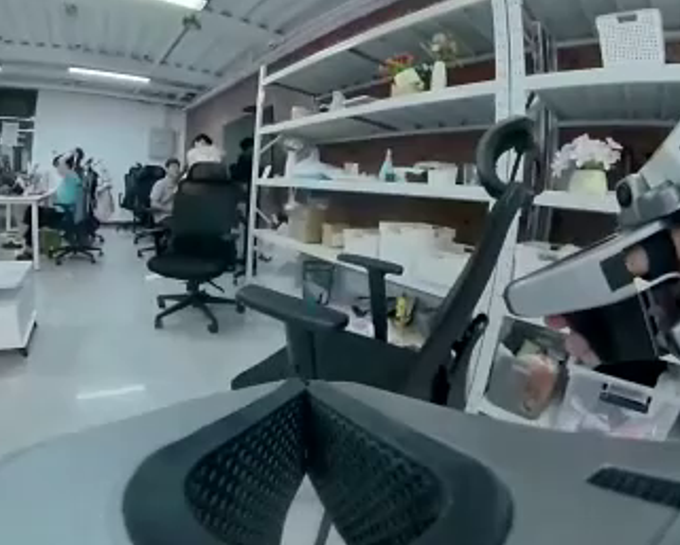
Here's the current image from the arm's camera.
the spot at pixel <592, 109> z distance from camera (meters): 1.106
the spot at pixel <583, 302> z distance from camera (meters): 0.162
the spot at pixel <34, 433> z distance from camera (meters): 0.873
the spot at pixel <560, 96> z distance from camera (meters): 1.019
